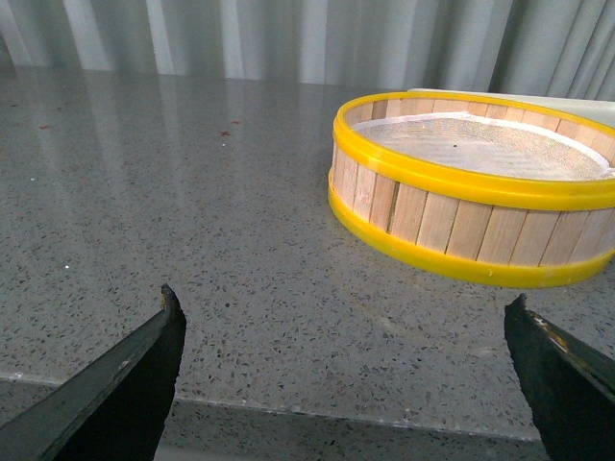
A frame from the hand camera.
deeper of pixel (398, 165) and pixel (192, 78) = pixel (192, 78)
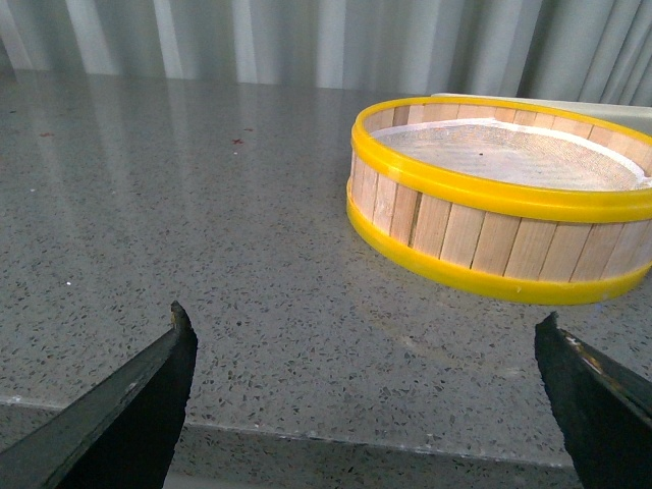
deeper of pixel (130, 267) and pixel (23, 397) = pixel (130, 267)
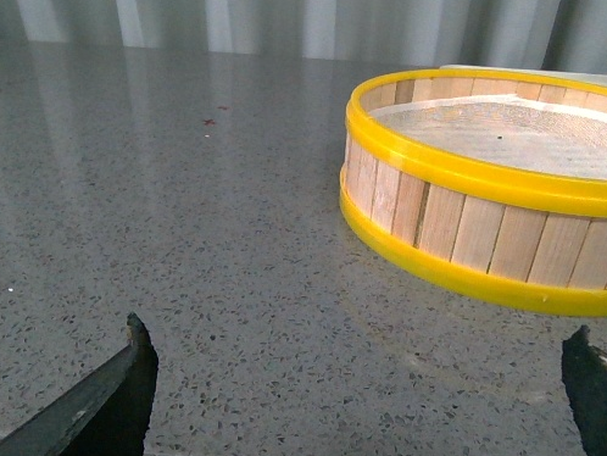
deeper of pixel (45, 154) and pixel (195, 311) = pixel (45, 154)
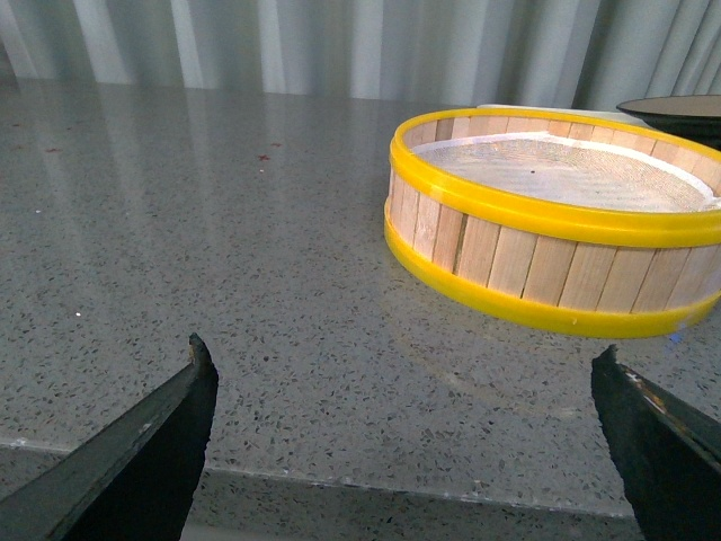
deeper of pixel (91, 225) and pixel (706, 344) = pixel (91, 225)
